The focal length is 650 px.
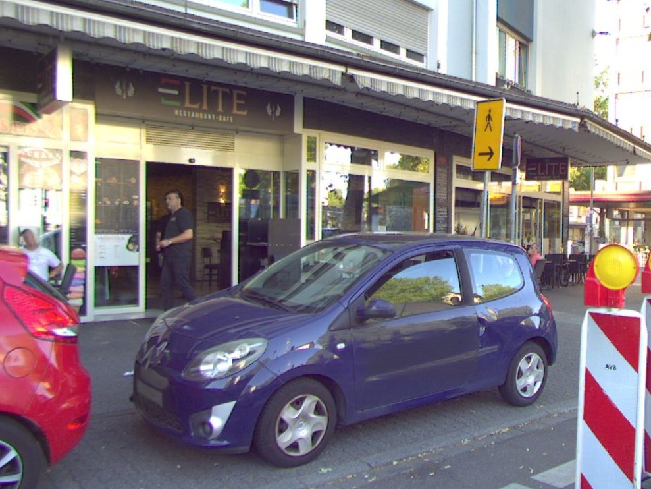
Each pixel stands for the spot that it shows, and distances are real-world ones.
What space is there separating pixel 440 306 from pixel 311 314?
112cm

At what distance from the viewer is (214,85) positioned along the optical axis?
10.2 metres

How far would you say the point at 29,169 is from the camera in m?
8.99

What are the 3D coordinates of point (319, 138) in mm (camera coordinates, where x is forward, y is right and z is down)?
(11175, -70, -1715)

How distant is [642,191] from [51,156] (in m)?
28.0

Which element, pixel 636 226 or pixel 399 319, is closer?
pixel 399 319

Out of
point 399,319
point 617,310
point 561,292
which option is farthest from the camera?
point 561,292

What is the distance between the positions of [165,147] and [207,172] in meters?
6.36

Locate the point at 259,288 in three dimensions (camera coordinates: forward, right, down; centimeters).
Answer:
(509, -48, 32)

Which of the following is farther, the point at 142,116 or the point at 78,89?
the point at 142,116

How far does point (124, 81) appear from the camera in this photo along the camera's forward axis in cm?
954

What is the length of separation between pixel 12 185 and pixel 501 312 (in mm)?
6499

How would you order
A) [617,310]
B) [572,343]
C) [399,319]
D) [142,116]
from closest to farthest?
[399,319] < [572,343] < [142,116] < [617,310]

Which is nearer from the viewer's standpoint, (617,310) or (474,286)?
(474,286)

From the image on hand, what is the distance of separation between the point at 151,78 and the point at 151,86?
0.41ft

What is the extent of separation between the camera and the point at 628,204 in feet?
112

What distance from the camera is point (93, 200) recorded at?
10.1 metres

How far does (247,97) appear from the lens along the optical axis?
10.5 m

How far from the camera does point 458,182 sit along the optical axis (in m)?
14.3

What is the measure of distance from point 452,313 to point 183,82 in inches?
252

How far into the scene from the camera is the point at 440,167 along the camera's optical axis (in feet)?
44.7

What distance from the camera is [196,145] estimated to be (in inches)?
427

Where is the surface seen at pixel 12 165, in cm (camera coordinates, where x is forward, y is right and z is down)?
(891, -382, -95)
